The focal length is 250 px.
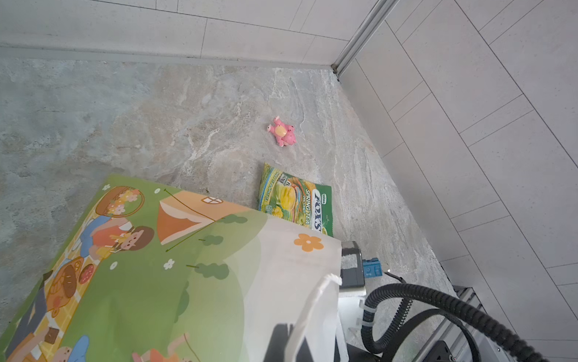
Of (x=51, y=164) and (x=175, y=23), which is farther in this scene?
(x=175, y=23)

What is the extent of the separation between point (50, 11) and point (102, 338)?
0.458 m

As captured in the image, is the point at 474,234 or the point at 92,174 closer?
the point at 92,174

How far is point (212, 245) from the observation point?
8.35 inches

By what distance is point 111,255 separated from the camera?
21.8 cm

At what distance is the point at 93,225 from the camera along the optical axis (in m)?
0.245

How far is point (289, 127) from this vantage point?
0.550 meters

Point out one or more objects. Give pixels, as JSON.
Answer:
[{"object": "white cord handle", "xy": [318, 291]}]

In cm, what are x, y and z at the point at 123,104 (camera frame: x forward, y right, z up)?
(41.6, -27.9, 12.0)

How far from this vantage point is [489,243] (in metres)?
0.607

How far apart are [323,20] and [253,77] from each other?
0.766 ft

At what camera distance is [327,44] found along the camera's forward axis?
0.716m

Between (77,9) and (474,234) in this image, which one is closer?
(77,9)

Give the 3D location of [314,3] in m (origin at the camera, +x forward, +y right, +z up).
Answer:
(0.582, 0.058, 0.383)

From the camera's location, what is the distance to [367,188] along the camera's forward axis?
619 millimetres

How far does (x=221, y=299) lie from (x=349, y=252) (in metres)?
0.111

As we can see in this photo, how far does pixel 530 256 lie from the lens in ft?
1.814

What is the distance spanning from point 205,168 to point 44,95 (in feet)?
0.810
